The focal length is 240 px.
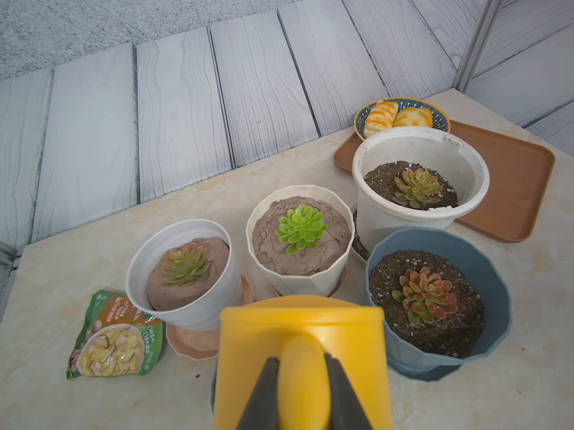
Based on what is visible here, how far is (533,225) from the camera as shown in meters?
0.383

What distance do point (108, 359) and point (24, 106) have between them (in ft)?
1.306

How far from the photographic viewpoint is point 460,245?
0.867 feet

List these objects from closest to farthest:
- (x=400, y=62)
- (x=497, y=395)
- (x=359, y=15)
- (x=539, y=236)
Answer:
(x=497, y=395), (x=539, y=236), (x=359, y=15), (x=400, y=62)

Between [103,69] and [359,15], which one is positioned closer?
[103,69]

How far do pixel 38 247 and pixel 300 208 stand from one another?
0.558 metres

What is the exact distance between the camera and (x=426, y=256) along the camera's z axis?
291 mm

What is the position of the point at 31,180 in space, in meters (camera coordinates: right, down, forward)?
(-0.475, -0.059, 0.470)

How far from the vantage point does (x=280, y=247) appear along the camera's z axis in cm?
30.2

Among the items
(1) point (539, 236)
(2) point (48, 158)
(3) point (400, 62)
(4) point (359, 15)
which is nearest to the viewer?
(1) point (539, 236)

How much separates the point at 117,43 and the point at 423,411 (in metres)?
0.658

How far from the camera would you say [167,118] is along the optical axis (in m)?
0.491

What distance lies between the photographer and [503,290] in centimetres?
22.7

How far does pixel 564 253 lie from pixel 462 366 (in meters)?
0.261

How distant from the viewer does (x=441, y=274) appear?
27.4cm

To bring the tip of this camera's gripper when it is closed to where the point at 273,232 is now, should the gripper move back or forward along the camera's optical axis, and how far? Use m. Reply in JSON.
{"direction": "forward", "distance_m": 0.223}

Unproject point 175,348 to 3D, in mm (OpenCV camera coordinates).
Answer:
(-155, 177, 335)

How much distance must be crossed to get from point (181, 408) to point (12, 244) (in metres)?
0.526

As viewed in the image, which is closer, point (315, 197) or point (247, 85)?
point (315, 197)

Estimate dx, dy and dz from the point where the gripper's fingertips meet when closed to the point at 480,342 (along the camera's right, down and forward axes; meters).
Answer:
(0.187, 0.062, 0.132)

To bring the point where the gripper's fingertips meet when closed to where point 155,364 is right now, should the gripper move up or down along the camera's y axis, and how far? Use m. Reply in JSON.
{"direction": "down", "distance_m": 0.139}

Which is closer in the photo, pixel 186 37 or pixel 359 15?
pixel 186 37

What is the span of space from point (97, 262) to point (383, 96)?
733 millimetres

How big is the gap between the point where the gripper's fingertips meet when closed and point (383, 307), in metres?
0.206

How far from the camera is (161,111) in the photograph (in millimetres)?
481

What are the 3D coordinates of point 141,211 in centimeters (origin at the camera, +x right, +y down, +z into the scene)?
(-30.8, -0.6, 52.5)

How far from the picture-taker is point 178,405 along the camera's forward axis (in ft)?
1.009
